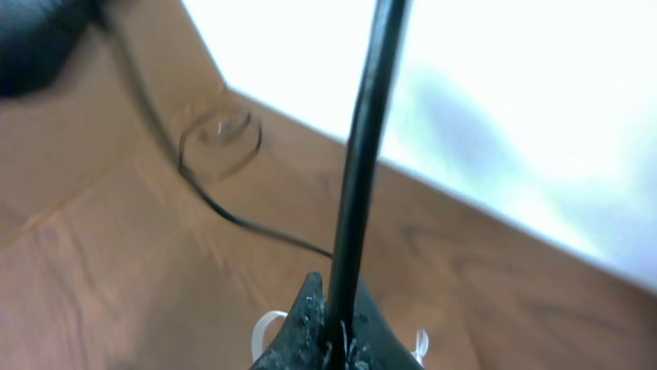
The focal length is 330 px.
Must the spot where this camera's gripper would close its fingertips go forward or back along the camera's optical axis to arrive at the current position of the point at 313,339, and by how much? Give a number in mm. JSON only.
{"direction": "back", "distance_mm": 34}

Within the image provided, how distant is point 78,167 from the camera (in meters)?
0.821

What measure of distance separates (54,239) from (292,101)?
0.631 meters

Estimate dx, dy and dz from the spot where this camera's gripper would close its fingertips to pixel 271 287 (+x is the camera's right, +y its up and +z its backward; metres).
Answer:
(-0.089, -0.136, -0.454)

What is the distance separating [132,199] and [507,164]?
0.772m

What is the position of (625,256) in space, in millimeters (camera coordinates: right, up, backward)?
(372, -90, -409)

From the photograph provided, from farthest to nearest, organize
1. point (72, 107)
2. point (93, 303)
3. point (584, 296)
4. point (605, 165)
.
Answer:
1. point (72, 107)
2. point (93, 303)
3. point (584, 296)
4. point (605, 165)

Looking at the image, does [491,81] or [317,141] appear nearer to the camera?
[491,81]

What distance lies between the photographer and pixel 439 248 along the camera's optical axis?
51.9 cm

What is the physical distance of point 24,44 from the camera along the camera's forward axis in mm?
114

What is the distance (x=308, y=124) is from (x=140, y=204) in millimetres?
428

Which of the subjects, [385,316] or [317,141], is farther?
[317,141]

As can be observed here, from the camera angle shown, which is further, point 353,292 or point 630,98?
point 630,98

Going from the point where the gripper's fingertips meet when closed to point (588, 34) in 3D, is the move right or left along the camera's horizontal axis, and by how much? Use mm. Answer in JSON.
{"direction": "right", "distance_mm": 225}

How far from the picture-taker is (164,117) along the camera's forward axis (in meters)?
0.919

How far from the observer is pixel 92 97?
0.777 m

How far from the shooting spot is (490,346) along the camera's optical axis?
0.420 metres

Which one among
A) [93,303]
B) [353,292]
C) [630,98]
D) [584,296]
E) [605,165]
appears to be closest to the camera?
[353,292]

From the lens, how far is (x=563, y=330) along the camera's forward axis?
0.413 m

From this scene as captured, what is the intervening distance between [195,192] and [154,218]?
10.1 centimetres

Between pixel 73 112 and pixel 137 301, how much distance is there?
481 mm

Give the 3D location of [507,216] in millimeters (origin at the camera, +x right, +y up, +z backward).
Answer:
(283, -51, -515)

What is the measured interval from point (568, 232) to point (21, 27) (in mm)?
562

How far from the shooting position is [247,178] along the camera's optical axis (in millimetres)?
725

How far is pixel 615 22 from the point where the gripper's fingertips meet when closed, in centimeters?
33.0

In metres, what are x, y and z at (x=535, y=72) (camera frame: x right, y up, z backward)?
(0.213, 0.113, -0.334)

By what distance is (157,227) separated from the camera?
697 mm
